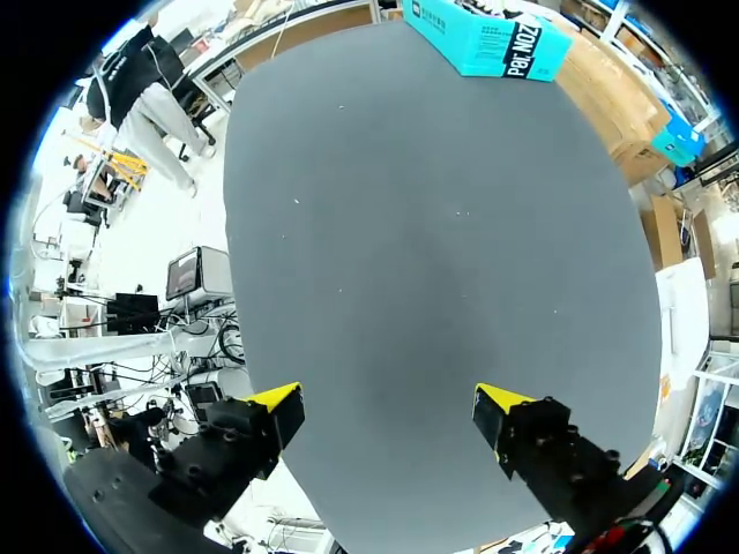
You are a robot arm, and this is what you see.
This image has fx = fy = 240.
**Question:** The spot at [493, 342] is how far from the camera?
**Answer:** 10.2 in

**Question:** Camera-to-spot at [491, 353] range?
**Answer:** 10.2 in

**Question:** What's the camera depth reading for the spot at [335, 338]?
**Answer:** 11.0 in

